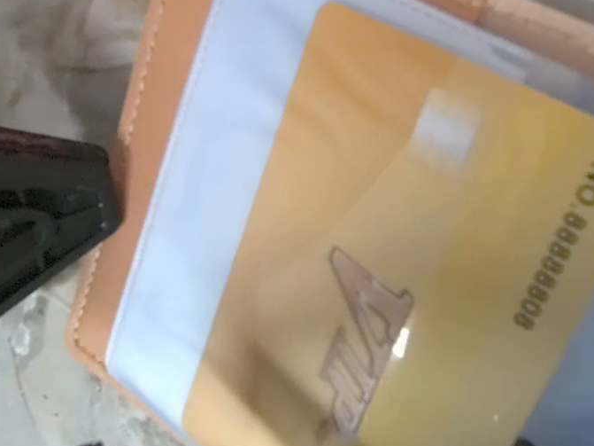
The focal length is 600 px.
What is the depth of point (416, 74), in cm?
9.1
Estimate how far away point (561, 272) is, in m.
0.08
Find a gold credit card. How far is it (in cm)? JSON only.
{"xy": [448, 204], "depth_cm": 8.9}
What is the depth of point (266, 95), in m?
0.10
